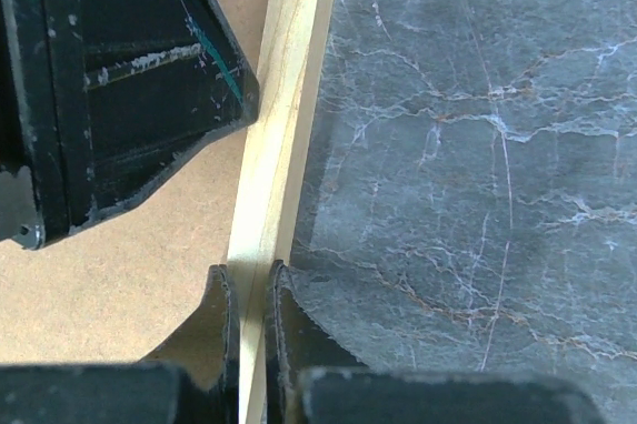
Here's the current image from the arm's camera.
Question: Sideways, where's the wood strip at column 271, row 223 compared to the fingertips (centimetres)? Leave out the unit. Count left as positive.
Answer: -0.5

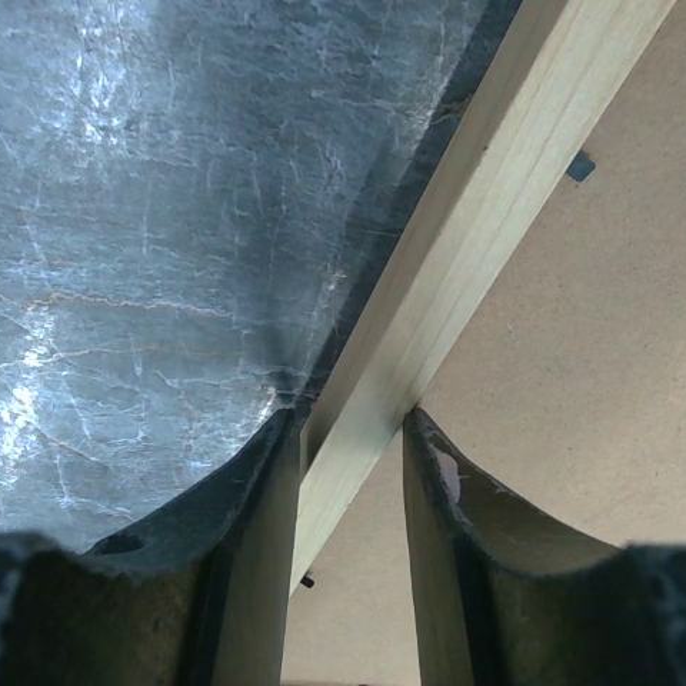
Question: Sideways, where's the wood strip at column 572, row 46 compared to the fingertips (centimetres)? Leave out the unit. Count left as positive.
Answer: -3.4

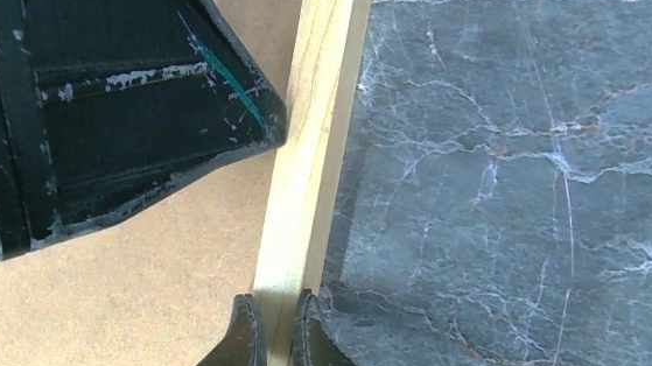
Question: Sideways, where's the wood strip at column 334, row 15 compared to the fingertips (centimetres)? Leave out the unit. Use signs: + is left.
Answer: -1.4

